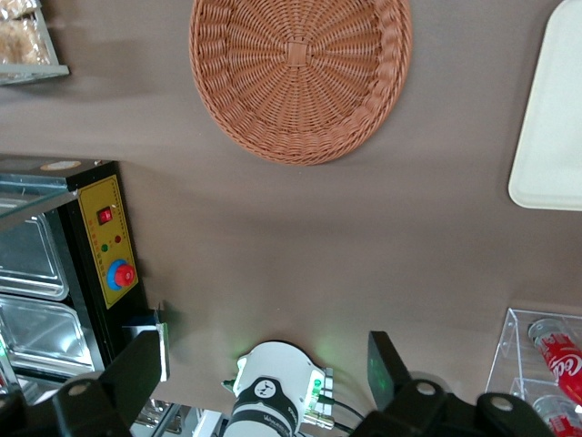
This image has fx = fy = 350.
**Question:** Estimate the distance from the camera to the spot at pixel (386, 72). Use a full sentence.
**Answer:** The spot at pixel (386, 72) lies at roughly 45.9cm from the camera.

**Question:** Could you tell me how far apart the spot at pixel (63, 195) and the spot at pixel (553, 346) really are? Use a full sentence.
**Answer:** The real-world distance between the spot at pixel (63, 195) and the spot at pixel (553, 346) is approximately 77.3cm.

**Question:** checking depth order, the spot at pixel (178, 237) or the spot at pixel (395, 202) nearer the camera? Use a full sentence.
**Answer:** Measured from the camera, the closer of the spot at pixel (178, 237) and the spot at pixel (395, 202) is the spot at pixel (395, 202).

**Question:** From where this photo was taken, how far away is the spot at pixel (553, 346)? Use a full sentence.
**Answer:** The distance between the camera and the spot at pixel (553, 346) comes out to 52.9cm.

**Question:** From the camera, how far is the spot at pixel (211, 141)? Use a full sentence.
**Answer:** The spot at pixel (211, 141) sits 58.7cm from the camera.

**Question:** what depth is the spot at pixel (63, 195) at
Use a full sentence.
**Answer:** The distance between the lens and the spot at pixel (63, 195) is 52.8cm.

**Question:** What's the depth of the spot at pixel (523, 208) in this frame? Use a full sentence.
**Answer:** The distance between the camera and the spot at pixel (523, 208) comes out to 51.7cm.

